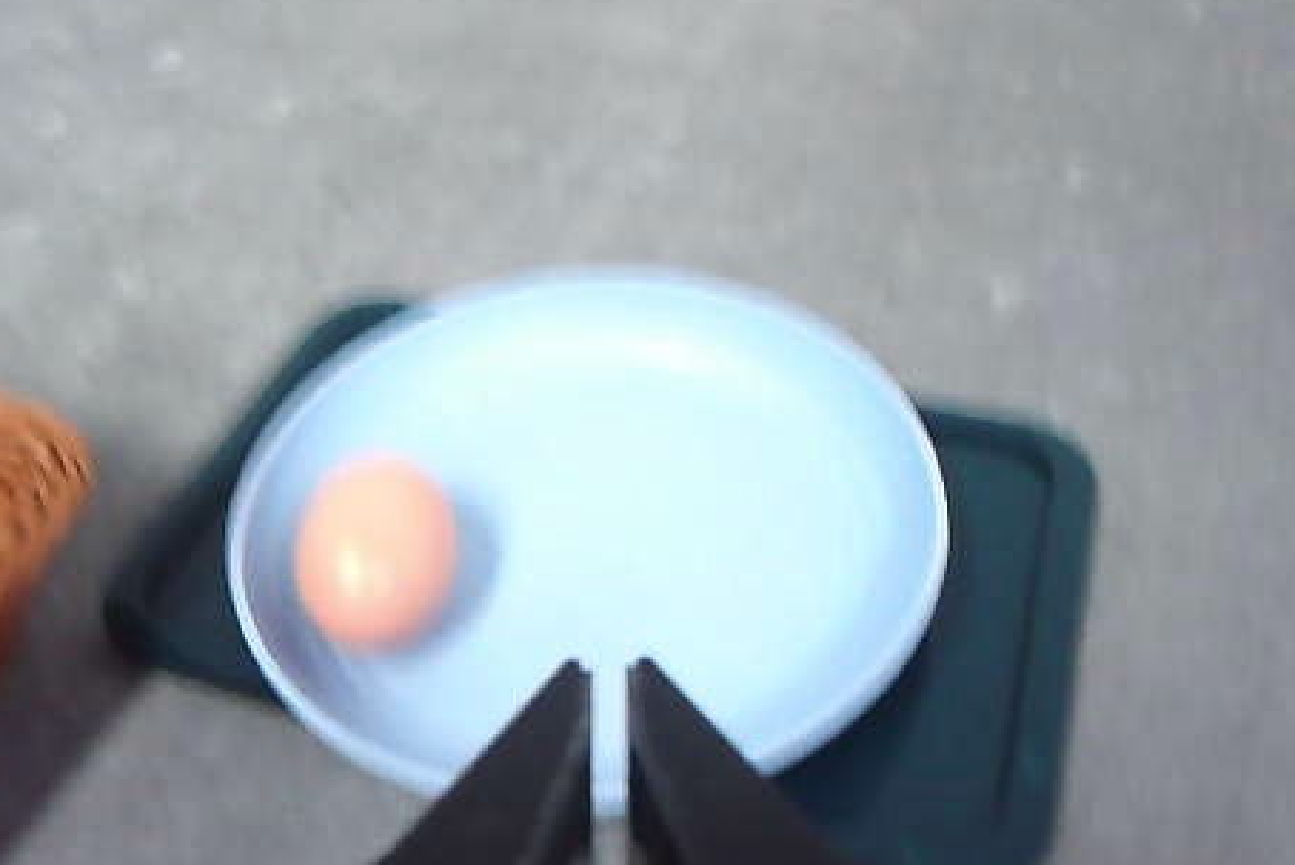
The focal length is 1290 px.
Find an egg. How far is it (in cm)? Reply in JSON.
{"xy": [380, 532], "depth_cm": 33.8}
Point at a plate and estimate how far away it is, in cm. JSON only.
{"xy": [688, 478], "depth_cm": 39.4}
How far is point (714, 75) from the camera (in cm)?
58.8
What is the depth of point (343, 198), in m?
0.530
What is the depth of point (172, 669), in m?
0.362
